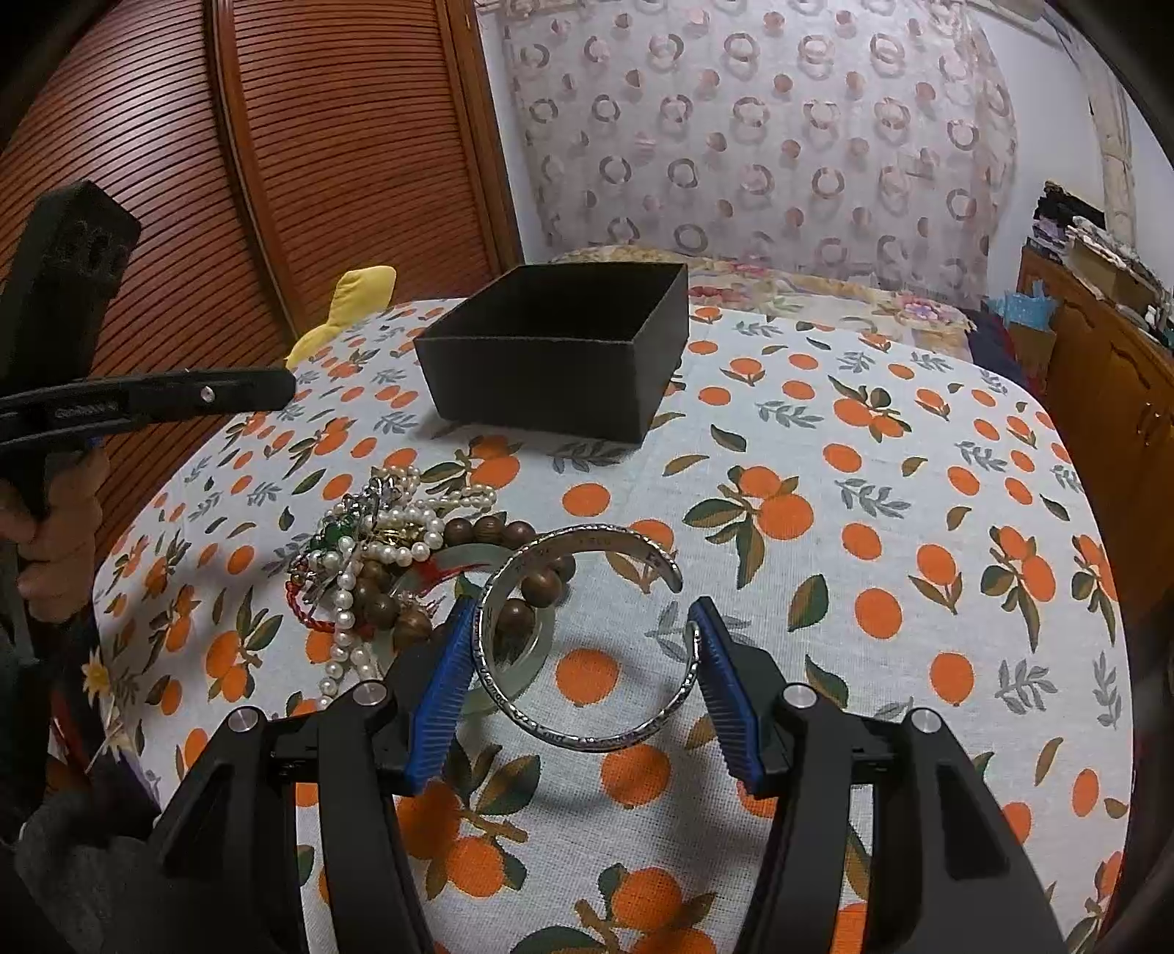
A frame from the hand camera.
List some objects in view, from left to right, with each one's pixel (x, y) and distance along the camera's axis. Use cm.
yellow cloth: [358, 294], 57.5 cm
white pearl necklace: [404, 530], 18.0 cm
black box: [593, 349], 19.2 cm

